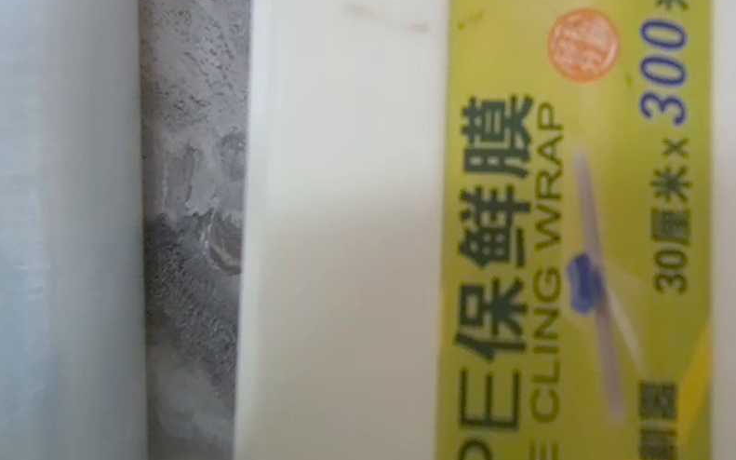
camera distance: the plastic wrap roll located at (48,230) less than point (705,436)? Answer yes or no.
no
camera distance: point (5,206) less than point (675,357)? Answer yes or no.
no
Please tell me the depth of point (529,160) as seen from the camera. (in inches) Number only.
2.7
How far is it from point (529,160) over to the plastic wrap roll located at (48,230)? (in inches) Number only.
7.0
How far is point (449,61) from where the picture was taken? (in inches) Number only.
2.8
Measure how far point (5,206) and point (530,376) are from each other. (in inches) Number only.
7.4
